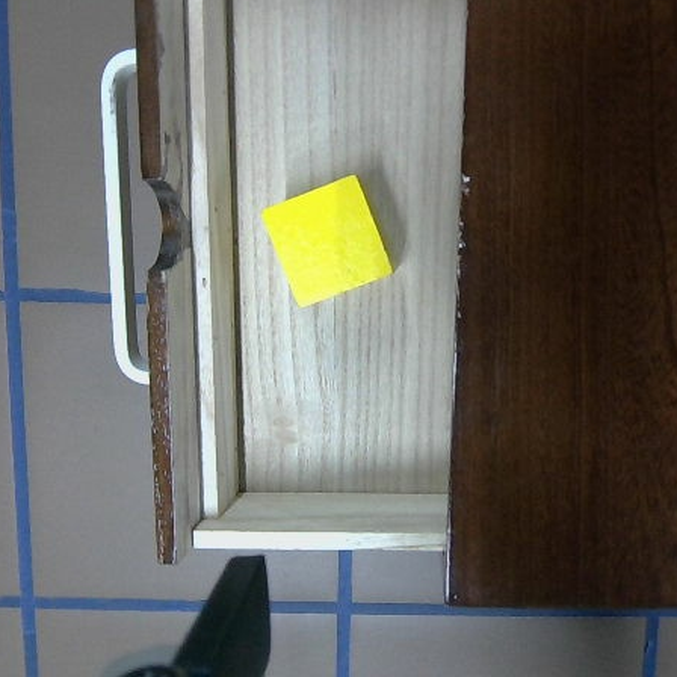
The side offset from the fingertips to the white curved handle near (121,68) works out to 16 centimetres left.
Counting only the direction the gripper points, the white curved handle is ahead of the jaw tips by 20 centimetres.
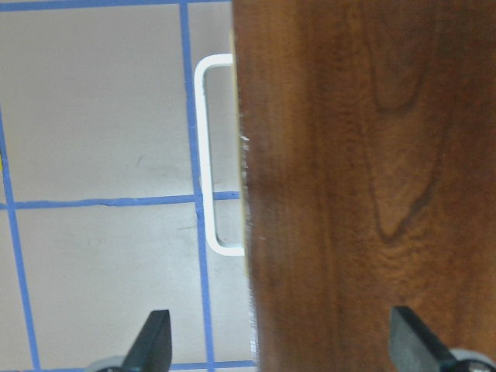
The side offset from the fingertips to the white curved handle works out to 5 centimetres left.
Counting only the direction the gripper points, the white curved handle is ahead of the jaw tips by 30 centimetres.
